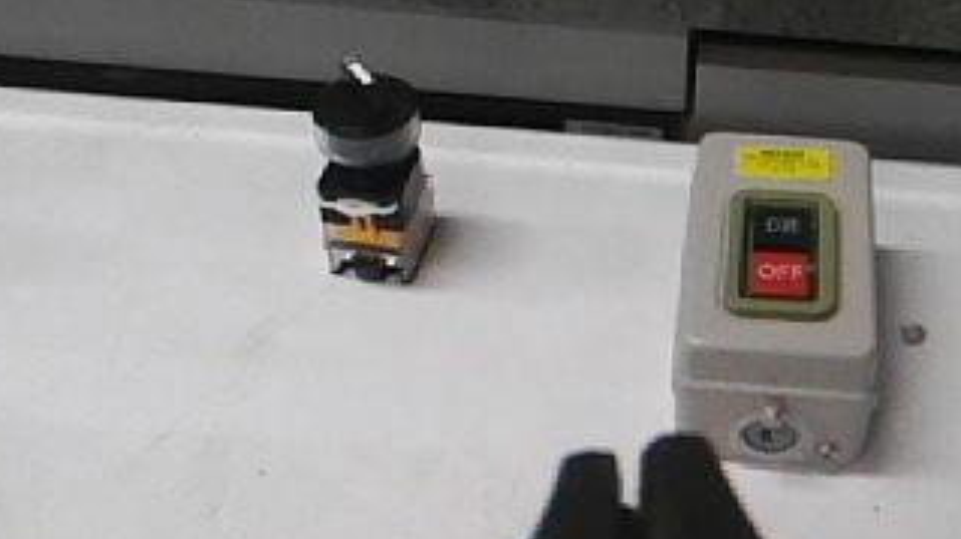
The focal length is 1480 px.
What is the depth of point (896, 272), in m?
0.51
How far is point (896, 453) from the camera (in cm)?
44.9
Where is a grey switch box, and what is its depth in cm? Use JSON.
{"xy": [775, 347], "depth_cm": 41.5}
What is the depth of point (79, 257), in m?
0.51
